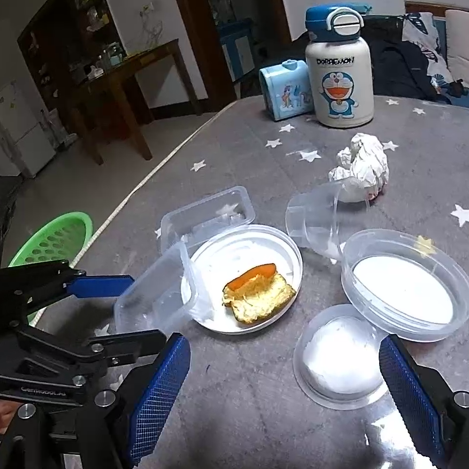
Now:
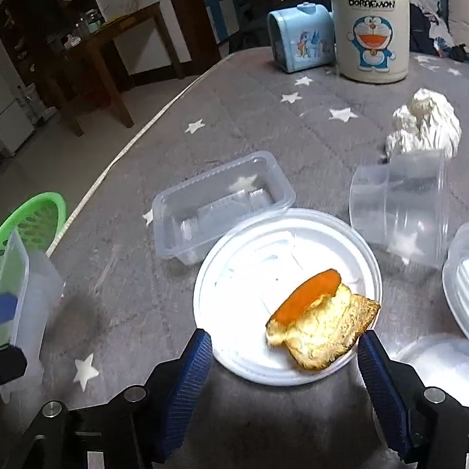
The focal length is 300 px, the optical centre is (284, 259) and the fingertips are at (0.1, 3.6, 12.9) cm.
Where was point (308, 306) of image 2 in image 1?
[248, 281]
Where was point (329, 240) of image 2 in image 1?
[276, 246]
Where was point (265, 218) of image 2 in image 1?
[234, 231]
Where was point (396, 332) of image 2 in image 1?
[317, 309]
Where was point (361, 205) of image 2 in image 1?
[294, 220]
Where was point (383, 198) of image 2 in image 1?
[304, 214]
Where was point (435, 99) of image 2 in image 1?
[363, 140]
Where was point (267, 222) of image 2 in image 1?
[236, 233]
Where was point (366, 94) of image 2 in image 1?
[333, 138]
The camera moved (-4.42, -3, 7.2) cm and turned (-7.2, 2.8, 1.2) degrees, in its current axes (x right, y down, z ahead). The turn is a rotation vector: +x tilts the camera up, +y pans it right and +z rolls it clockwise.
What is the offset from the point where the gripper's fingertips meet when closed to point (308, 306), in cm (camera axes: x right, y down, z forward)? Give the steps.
In image 1: (248, 281)
Lens distortion: small
Without the rotation = (248, 281) rotated by (7.2, -2.8, -1.2) degrees = (233, 244)
Parallax in x = 233 - 308 = -75 px
Pixels from centre = 233 - 284 = -51 px
Depth = (focal length · move right - pixels from centre · move ahead) / parallax = (300 · (-4.42) - (-51) · 7.2) / (-75) = (-1326 - (-367.2)) / (-75) = -958.8 / (-75) = 12.8 cm
Right of the camera = (x - centre x) · depth / focal length = (308 - 284) · 12.8 / 300 = 1.0 cm
Down from the camera = (y - centre y) · depth / focal length = (306 - 259) · 12.8 / 300 = 2.0 cm
From the fingertips = (right, down, depth) - fingertips = (1.0, 2.0, 12.8) - (0.1, 3.6, 12.9) = (0.9, -1.6, -0.1) cm
Between the fingers? maybe
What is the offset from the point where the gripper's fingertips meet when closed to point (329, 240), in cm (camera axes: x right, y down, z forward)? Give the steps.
In image 1: (276, 246)
Lens distortion: small
Without the rotation = (276, 246) rotated by (7.2, -2.8, -1.2) degrees = (260, 208)
Parallax in x = 260 - 329 = -69 px
Pixels from centre = 260 - 284 = -24 px
Depth = (focal length · move right - pixels from centre · move ahead) / parallax = (300 · (-4.42) - (-24) · 7.2) / (-69) = (-1326 - (-172.8)) / (-69) = -1153.2 / (-69) = 16.7 cm
Right of the camera = (x - centre x) · depth / focal length = (329 - 284) · 16.7 / 300 = 2.5 cm
Down from the camera = (y - centre y) · depth / focal length = (240 - 259) · 16.7 / 300 = -1.1 cm
From the fingertips = (right, down, depth) - fingertips = (2.5, -1.1, 16.7) - (0.1, 3.6, 12.9) = (2.4, -4.7, 3.8) cm
Between the fingers? no
